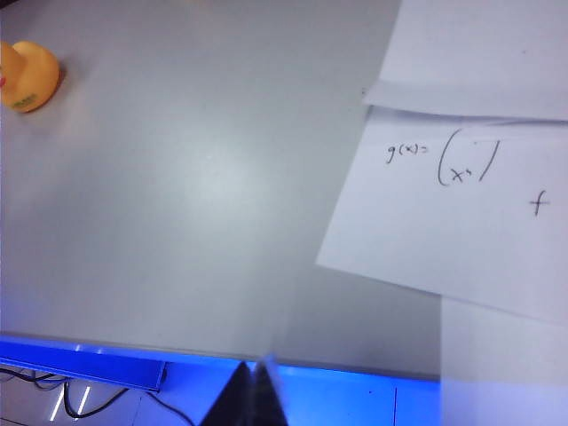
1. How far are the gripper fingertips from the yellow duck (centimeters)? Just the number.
25.4
